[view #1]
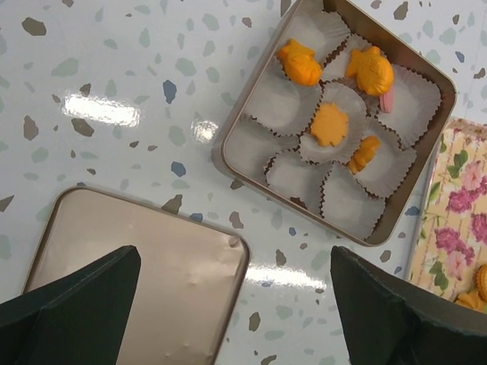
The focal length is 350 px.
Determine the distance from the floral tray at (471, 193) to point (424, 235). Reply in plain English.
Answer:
My estimate is 3.2 in.
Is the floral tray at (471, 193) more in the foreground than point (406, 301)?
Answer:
nope
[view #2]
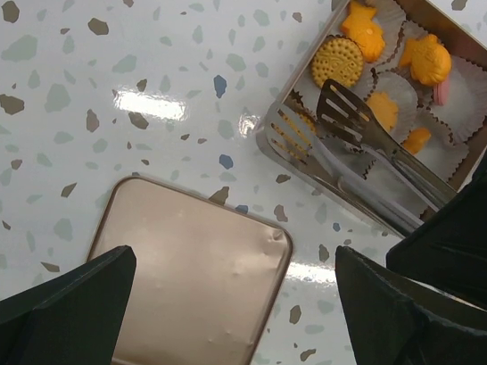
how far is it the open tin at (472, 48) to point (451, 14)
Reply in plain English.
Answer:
The distance is about 2.7 in.
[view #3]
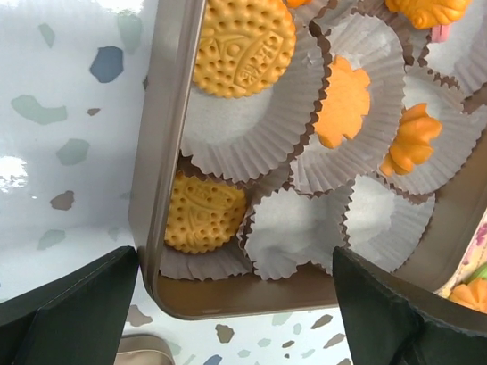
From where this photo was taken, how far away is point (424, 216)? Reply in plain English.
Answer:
The camera is 8.5 in from point (424, 216).
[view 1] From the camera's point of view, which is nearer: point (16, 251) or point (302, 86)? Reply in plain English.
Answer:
Point (16, 251) is in front.
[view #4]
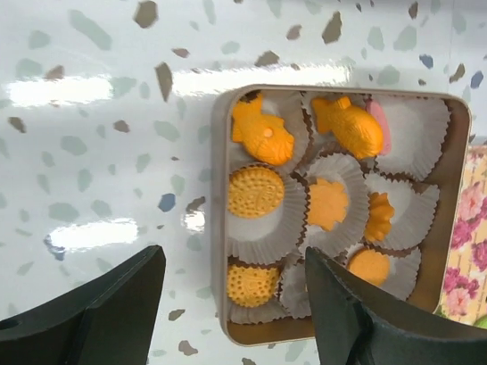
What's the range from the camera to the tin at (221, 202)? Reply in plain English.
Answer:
That's 8.9 in.
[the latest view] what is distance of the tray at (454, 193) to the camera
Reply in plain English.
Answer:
Its depth is about 10.3 in.
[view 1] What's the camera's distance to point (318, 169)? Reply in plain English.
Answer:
14.1 in from the camera.
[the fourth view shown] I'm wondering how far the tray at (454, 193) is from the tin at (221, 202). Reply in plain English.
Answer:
Approximately 7.1 in.
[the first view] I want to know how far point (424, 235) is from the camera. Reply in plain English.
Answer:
Point (424, 235) sits about 15.6 in away.
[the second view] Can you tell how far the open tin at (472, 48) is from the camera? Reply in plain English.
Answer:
The open tin at (472, 48) sits about 12.6 in away.
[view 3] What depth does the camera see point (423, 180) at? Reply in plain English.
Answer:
Depth: 8.2 in.
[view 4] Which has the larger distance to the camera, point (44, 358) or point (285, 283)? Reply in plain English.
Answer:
It's point (285, 283).
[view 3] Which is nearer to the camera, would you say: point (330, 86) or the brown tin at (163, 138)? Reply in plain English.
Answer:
The brown tin at (163, 138) is the nearer one.
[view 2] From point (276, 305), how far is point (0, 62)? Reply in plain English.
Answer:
13.7 in
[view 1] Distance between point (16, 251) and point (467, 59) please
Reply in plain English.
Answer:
approx 20.4 in
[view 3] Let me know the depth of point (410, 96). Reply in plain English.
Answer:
The depth is 7.4 in.
